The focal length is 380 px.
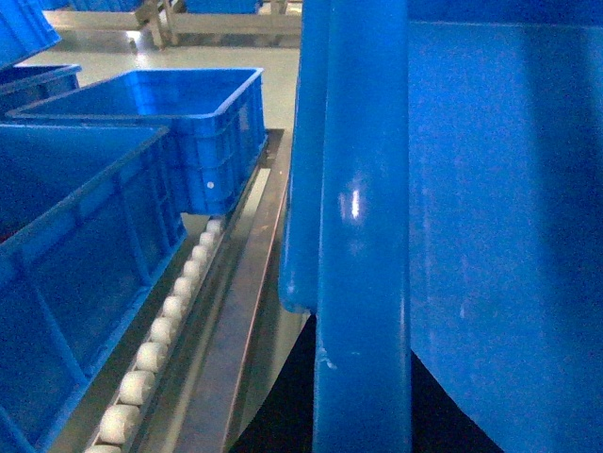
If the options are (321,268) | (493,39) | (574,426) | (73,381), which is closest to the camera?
(321,268)

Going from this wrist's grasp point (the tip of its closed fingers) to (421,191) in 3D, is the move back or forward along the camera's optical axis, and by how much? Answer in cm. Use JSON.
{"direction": "forward", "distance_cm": 13.3}

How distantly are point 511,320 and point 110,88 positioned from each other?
890mm

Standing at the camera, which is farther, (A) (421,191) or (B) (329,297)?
(A) (421,191)

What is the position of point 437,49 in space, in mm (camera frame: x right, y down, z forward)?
(86, -124, 253)

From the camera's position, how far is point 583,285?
21.5cm

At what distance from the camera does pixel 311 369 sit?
7.1 centimetres

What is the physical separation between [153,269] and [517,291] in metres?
0.419

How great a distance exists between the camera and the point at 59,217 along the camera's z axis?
0.314 m

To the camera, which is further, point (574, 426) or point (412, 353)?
point (574, 426)

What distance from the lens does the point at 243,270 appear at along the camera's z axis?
0.472 metres

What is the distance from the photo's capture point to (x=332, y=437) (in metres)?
0.061

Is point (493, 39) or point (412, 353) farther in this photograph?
point (493, 39)

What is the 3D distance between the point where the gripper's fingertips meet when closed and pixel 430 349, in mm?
121

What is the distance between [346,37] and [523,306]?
0.197 m

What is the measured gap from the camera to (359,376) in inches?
2.42

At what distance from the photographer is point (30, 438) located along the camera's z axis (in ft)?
0.948

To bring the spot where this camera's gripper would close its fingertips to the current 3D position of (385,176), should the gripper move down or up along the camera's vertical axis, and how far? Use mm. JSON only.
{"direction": "up", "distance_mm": 33}

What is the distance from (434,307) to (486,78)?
15.4 cm

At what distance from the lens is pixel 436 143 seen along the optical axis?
24.0cm

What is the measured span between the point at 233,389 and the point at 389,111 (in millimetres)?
304

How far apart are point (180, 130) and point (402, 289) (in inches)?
20.70

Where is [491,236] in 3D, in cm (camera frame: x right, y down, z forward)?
(10.7, 0.1, 22.3)

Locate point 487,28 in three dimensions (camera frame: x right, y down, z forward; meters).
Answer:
(0.122, -0.141, 0.259)

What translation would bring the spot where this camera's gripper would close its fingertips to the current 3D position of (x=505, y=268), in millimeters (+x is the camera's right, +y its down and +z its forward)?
(105, -3, 119)

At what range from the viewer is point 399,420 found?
61mm

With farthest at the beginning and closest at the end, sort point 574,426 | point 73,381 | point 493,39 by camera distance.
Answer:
1. point 73,381
2. point 493,39
3. point 574,426
